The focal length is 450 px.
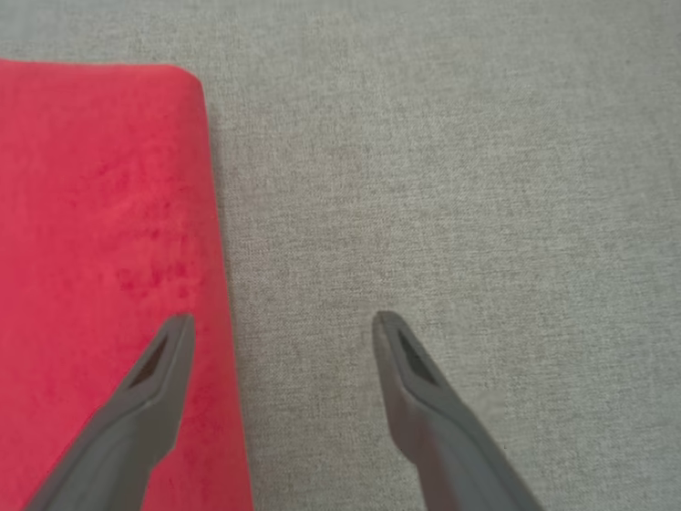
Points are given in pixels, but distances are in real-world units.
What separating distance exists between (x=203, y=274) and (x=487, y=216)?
107 mm

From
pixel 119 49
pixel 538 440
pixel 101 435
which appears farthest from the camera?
pixel 119 49

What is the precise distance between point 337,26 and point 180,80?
0.286 feet

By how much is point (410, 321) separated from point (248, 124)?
10.3cm

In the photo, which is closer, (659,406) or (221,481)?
(221,481)

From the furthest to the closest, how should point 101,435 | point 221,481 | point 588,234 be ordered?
point 588,234 > point 221,481 > point 101,435

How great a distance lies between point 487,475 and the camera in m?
0.066

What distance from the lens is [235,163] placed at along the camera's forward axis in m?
0.181

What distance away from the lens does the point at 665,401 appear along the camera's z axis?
15.6 centimetres

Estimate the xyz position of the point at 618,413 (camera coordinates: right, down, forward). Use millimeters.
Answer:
(96, 55, 154)

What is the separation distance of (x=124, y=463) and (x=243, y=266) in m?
0.105

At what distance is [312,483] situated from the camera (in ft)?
0.471

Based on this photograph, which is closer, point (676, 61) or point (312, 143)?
point (312, 143)

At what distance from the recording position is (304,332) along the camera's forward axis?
15.9cm

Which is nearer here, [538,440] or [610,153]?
[538,440]

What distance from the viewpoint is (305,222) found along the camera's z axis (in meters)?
0.173

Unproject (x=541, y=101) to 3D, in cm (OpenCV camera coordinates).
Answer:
(8.1, -6.2, 19.7)

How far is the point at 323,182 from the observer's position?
0.179 m

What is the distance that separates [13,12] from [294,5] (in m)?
0.138

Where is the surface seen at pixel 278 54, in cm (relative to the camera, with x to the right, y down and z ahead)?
(-2.7, -8.6, 20.2)

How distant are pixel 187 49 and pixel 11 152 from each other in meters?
0.096

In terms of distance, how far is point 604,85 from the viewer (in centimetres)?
20.2

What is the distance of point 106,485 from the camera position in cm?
6.0
